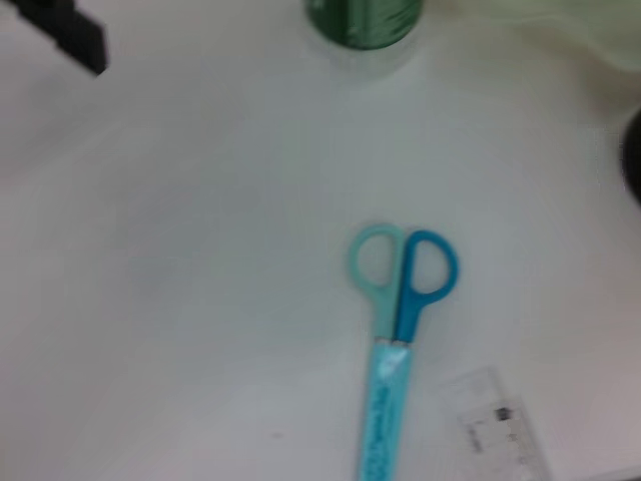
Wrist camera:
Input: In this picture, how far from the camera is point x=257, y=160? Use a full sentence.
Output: From the viewpoint of this photo, point x=257, y=160 is 303 mm away.
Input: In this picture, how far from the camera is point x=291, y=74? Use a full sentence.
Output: The camera depth at point x=291, y=74 is 314 mm.
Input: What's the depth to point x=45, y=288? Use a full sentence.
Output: Relative to the camera, point x=45, y=288 sits at a depth of 288 mm.
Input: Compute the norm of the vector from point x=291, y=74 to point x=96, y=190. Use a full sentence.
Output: As the crow flies, point x=291, y=74 to point x=96, y=190 is 114 mm.
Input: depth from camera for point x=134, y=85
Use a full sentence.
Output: Point x=134, y=85 lies at roughly 314 mm from the camera.
